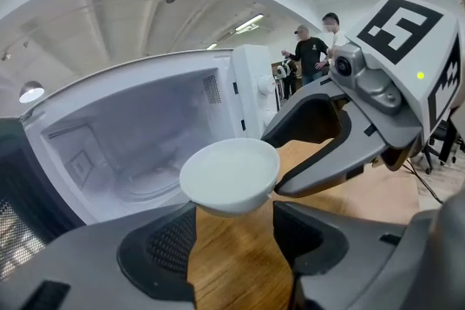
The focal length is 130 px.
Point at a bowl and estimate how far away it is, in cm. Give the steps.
Location: (230, 174)
Opposite edges: (180, 176), (278, 176)
Size in the image = 278 - 180 = 98 px
Physical size ~ 8.6 cm
Distance = focal length * physical size / size in the image = 130 * 8.6 / 98 = 11.4 cm
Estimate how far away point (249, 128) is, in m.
0.29
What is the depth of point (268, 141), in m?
0.16
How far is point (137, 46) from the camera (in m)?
3.07
